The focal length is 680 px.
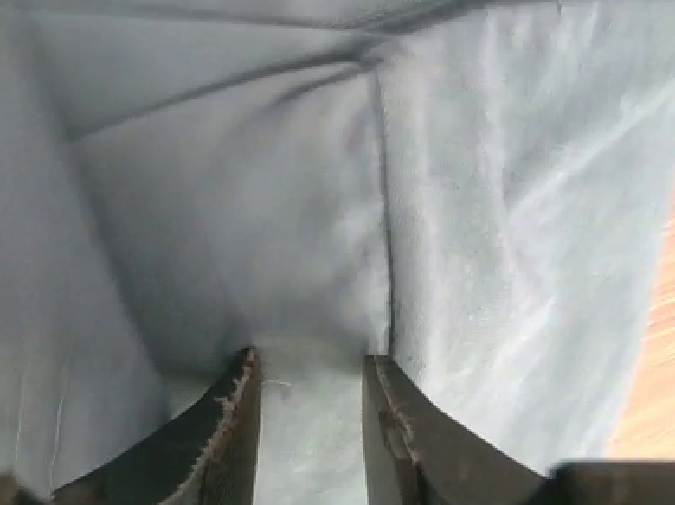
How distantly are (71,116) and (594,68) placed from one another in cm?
11.9

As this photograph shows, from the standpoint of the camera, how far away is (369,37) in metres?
0.141

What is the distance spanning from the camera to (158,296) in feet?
0.459

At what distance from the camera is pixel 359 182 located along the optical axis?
14.8 centimetres

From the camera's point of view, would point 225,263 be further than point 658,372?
No

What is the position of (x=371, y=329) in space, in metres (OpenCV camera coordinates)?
(0.008, 0.018, 0.161)

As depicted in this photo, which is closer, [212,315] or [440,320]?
[212,315]

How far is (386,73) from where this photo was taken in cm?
14.3

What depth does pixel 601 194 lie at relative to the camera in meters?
0.183

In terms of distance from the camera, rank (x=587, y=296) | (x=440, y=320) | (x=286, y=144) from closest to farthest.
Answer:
(x=286, y=144)
(x=440, y=320)
(x=587, y=296)

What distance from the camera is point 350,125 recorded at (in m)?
0.143

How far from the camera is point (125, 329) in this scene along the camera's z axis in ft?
0.453

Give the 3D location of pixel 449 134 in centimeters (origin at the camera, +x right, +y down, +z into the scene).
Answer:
(2.5, -2.7, 15.4)

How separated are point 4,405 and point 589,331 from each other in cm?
15.5

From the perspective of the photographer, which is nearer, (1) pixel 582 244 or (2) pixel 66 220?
(2) pixel 66 220

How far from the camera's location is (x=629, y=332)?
208mm

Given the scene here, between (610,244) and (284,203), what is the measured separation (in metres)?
0.100

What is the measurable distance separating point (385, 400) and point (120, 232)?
0.063m

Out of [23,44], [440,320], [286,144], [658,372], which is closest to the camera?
[23,44]

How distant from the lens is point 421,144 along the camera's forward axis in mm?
151

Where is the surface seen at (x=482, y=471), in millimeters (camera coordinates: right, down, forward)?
(17, 26, 79)

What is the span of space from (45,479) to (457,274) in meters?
0.104

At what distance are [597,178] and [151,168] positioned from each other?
115 mm
